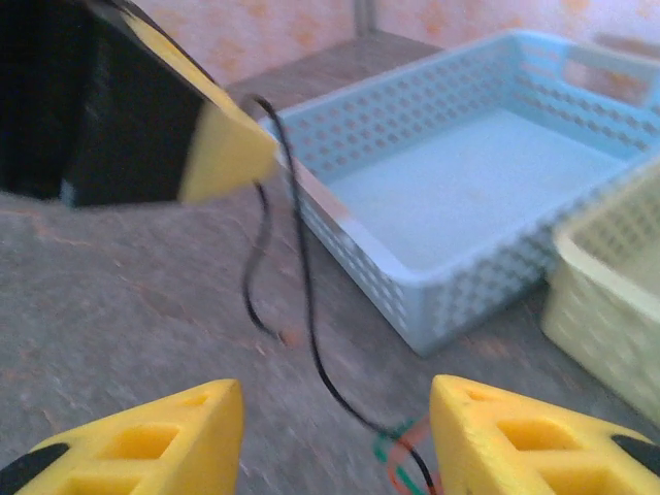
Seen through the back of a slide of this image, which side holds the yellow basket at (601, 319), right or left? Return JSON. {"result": "left"}
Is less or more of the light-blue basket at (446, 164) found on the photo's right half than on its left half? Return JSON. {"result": "more"}
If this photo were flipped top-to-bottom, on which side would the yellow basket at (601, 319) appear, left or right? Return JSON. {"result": "right"}
